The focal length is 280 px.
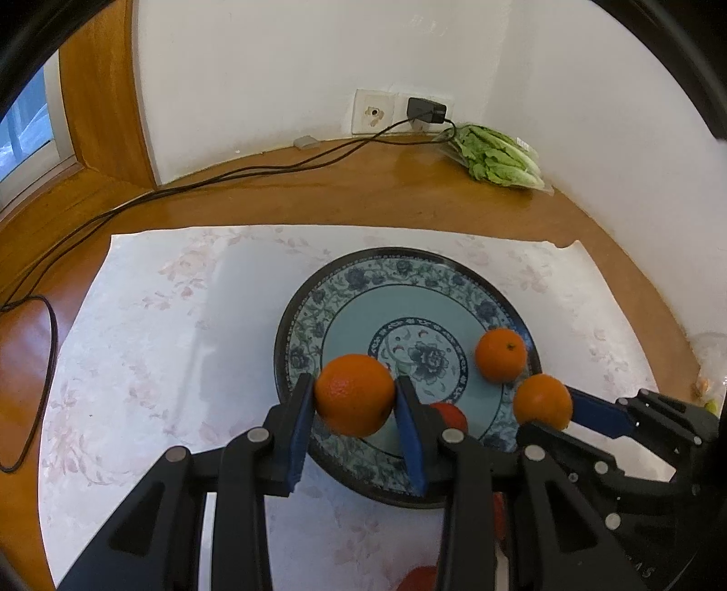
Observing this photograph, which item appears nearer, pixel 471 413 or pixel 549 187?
pixel 471 413

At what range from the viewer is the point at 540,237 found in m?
0.317

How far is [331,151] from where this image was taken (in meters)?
0.373

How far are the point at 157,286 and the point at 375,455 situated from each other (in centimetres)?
20.2

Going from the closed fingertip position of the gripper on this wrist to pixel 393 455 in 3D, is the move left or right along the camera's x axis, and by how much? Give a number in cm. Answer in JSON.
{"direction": "right", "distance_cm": 2.3}

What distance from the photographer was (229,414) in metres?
0.140

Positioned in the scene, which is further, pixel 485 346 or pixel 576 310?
pixel 576 310

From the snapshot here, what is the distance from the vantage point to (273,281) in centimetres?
20.4

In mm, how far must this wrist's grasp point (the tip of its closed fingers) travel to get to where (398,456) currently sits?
49

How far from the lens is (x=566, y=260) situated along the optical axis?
10.98 inches

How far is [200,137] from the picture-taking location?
0.286 m

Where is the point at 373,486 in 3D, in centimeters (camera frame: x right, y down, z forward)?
(1.1, 8.3, 11.4)

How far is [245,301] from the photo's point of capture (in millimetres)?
189

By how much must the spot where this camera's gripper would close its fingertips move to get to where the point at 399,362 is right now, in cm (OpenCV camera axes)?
(3.0, -0.3, 3.8)

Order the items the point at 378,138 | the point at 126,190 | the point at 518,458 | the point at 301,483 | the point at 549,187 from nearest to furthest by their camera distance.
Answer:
the point at 518,458
the point at 301,483
the point at 126,190
the point at 549,187
the point at 378,138

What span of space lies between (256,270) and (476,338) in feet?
0.571

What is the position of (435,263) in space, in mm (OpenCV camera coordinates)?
(66, -37, 209)

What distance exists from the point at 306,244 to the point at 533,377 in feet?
0.656

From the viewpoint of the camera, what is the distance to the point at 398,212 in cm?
29.3

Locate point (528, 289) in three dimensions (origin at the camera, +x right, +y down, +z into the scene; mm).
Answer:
(174, -21, 234)

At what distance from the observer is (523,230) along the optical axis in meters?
0.318

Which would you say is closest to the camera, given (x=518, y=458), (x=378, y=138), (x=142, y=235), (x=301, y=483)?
(x=518, y=458)

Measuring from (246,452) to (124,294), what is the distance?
0.201m

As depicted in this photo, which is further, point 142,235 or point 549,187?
point 549,187

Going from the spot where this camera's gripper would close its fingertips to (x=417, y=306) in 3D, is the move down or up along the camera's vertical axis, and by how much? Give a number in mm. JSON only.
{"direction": "up", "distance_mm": 38}

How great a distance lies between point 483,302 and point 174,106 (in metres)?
0.413

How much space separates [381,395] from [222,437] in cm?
9.4
